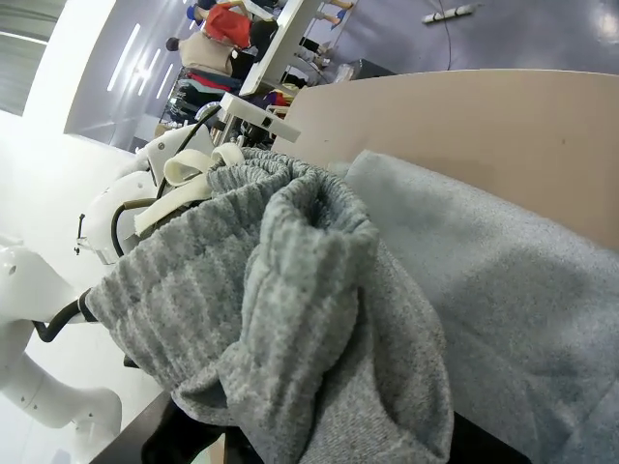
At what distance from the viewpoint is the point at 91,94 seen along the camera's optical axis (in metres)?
3.449

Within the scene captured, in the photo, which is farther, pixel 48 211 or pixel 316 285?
pixel 48 211

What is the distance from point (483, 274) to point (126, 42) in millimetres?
5147

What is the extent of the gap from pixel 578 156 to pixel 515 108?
0.187 ft

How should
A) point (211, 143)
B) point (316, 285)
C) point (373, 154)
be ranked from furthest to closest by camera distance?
point (211, 143)
point (373, 154)
point (316, 285)

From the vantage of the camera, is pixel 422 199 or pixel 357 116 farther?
pixel 357 116

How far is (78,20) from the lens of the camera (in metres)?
2.575

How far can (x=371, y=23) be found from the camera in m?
2.682

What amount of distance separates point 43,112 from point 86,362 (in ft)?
8.692

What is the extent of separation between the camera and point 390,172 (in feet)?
0.828

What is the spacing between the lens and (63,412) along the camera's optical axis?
1.950ft

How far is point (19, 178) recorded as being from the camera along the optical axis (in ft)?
9.728

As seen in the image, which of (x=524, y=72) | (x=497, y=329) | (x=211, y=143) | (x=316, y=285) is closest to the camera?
(x=316, y=285)

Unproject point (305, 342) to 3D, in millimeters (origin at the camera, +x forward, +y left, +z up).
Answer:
(87, 1, -25)

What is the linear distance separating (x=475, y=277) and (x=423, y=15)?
2443 mm

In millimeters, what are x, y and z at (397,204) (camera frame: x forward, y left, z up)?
(245, -64, 28)

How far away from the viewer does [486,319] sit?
15.4 centimetres

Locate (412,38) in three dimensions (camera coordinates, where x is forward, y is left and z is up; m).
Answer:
(1.985, -0.688, 1.358)

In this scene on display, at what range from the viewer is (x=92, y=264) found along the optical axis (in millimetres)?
2361

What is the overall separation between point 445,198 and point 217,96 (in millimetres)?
3744

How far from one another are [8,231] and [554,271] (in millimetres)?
4744

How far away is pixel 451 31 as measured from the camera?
1618mm
